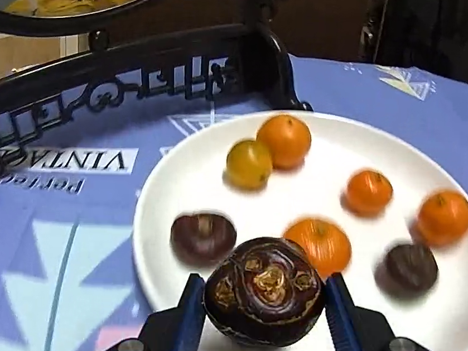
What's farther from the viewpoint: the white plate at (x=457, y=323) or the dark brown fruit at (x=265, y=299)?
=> the white plate
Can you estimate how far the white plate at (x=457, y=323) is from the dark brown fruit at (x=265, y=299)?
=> roughly 152 mm
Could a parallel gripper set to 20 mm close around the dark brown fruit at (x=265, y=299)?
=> no
